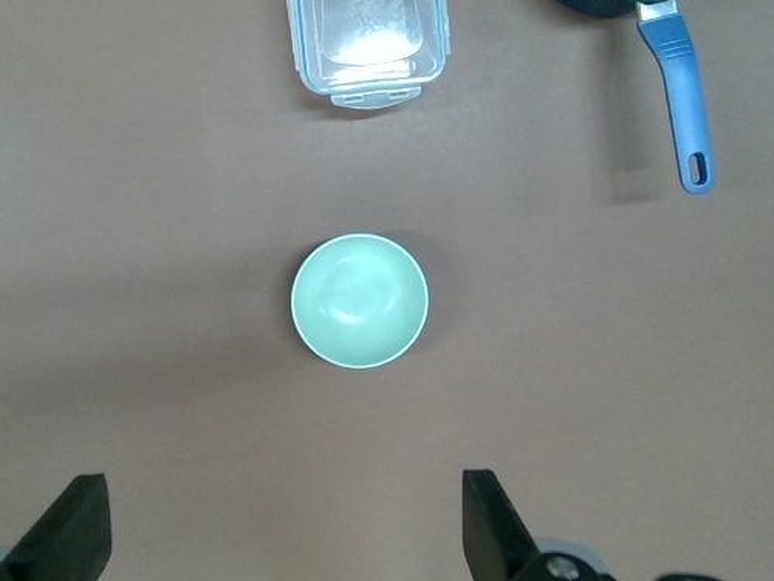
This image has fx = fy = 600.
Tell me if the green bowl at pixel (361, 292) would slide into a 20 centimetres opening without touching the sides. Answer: Yes.
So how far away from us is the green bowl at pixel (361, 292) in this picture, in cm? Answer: 63
